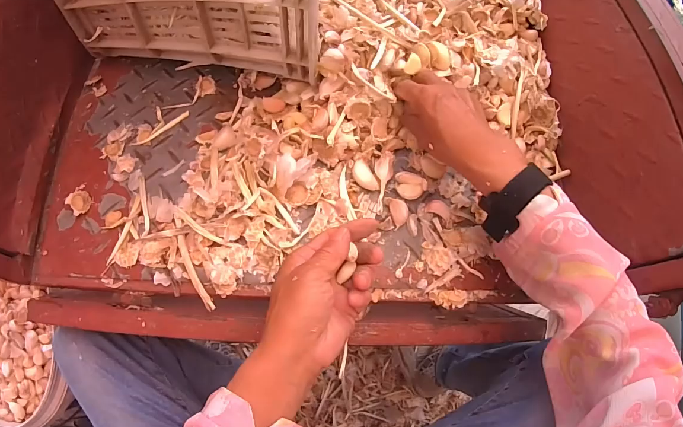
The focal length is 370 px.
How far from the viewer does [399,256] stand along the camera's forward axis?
1.163ft

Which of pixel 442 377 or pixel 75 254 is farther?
pixel 442 377

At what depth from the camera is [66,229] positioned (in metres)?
0.306

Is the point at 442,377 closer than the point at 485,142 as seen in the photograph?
No

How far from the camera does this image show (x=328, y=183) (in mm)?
358

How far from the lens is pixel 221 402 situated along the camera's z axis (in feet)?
0.714

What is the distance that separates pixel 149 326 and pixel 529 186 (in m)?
0.356

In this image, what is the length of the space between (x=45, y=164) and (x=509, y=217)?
46.0 cm

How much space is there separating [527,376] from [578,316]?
14.6 cm

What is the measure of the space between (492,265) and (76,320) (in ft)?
1.430

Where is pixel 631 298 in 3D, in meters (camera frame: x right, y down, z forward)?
(0.218, 0.052, 0.201)

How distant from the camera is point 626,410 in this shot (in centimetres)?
15.6

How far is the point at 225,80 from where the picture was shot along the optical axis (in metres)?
0.398

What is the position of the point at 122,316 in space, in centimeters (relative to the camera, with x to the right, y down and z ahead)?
(-20.9, 9.3, 29.2)

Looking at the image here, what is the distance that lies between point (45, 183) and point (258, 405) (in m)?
0.331

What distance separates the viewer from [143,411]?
1.011 feet

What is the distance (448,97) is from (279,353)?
10.18 inches

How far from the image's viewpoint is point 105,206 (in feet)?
1.060

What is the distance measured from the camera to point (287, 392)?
0.732 ft

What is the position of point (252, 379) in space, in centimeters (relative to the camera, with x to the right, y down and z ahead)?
(-5.9, 11.1, 22.2)
